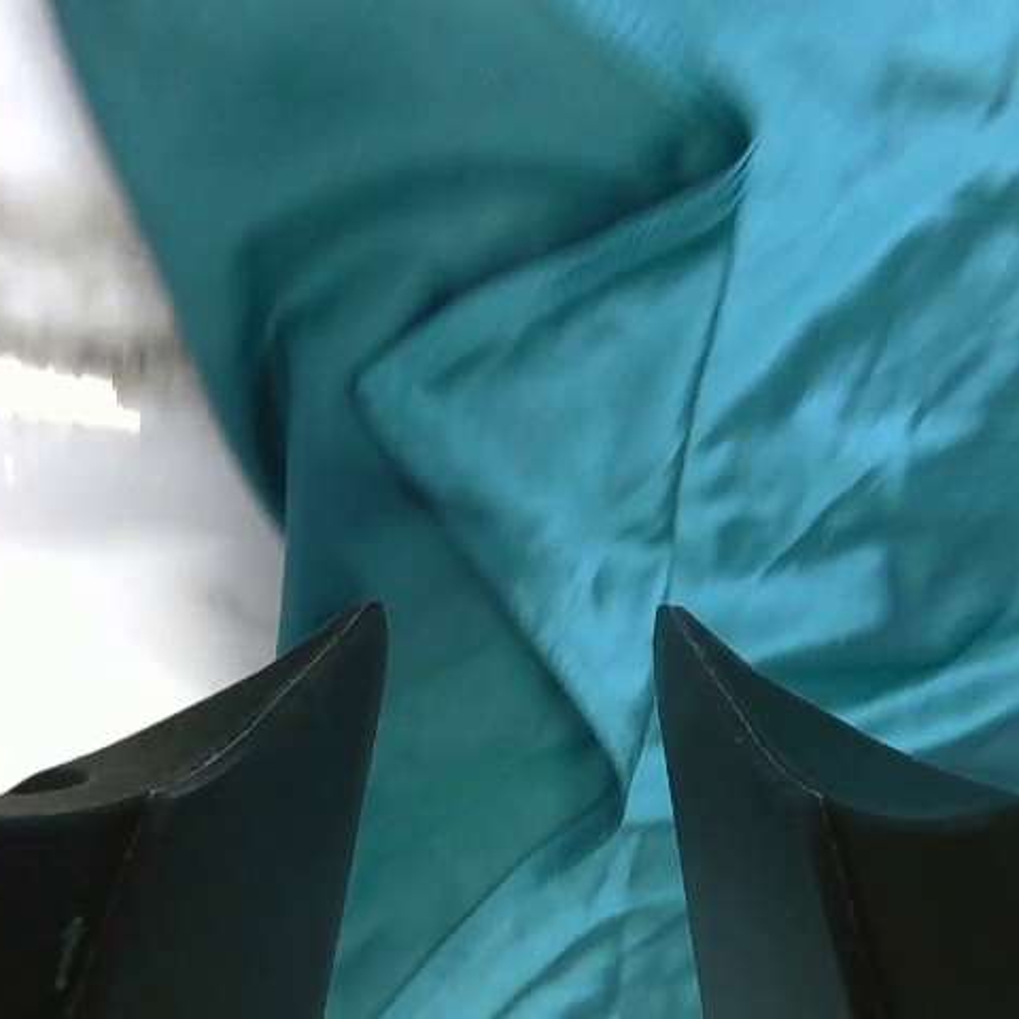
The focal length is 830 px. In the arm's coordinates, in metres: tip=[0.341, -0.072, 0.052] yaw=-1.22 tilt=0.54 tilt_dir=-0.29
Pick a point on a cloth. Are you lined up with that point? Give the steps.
Cloth: pixel (888, 383)
Spot straight below the gripper: (466, 535)
Offset right in the image ≈ 0.104 m
Offset up in the image ≈ 0.024 m
Image right, in the arm's axes = (cos(yaw), sin(yaw)) = (cos(-1.22), sin(-1.22)) = (0.344, -0.939)
Image up, in the arm's axes = (-sin(yaw), cos(yaw)) = (0.939, 0.344)
Move = offset right × image right + offset up × image up = 0.104 × (0.344, -0.939) + 0.024 × (0.939, 0.344) = (0.058, -0.089) m
Goal = tip + move = (0.341, -0.072) + (0.058, -0.089) = (0.399, -0.161) m
Distance to move = √(0.058² + (-0.089)²) = 0.106 m
Lined up (within 0.02 m)? 0.106 ≥ 0.02, so no
